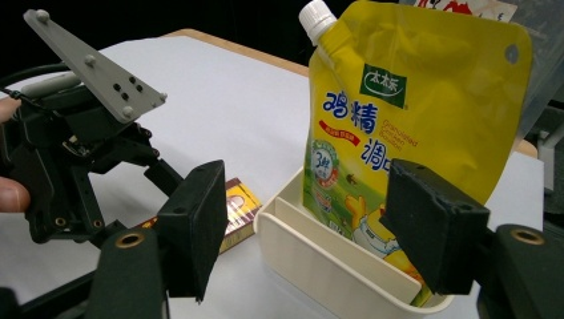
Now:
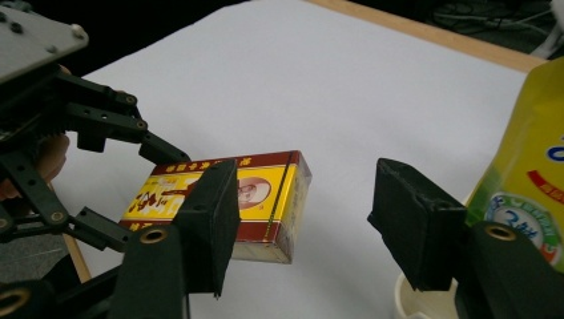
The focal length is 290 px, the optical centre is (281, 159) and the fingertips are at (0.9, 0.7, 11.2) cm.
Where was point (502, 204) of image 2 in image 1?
[314, 148]
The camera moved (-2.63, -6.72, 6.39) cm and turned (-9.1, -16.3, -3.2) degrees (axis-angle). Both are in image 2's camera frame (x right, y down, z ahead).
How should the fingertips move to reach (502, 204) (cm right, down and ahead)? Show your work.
In image 1: (314, 148)
Lens distortion: small
Without the rotation = (314, 148) rotated by (9.1, 16.3, 3.2) degrees = (407, 103)
Shift in y = 103 − 204 = -101 px
Pixels from centre = 103 − 159 = -56 px
Depth = (focal length × move down − pixels from centre × move ahead) / shift = (290 × (-6.72) − (-56) × 6.39) / (-101) = (-1948.8 − (-357.84)) / (-101) = -1590.96 / (-101) = 15.8 cm
Right of the camera ≈ 12.2 cm
Down from the camera ≈ 2.5 cm
From the fingertips = (right, down, depth) − fingertips = (12.2, 2.5, 15.8) − (0.9, 0.7, 11.2) = (11.3, 1.8, 4.6) cm
Between the fingers? no
